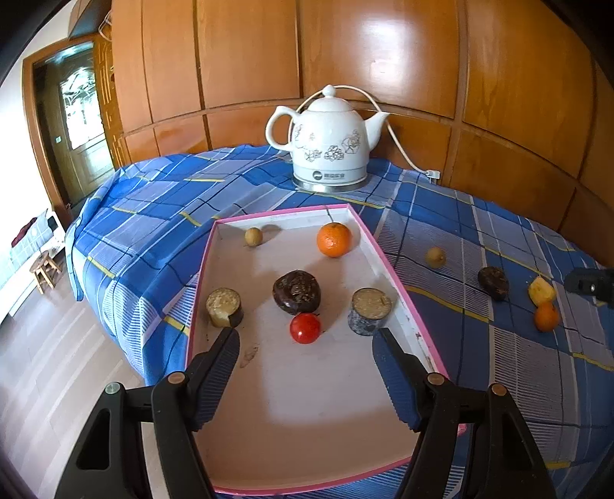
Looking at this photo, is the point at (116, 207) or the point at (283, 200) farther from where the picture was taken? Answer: The point at (116, 207).
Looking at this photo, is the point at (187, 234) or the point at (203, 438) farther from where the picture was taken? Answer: The point at (187, 234).
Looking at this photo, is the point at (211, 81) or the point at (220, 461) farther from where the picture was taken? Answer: The point at (211, 81).
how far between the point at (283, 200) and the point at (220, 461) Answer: 37.8 cm.
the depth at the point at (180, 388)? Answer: 6.6 cm.
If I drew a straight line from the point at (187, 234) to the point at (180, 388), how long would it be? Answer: 31.3 cm.
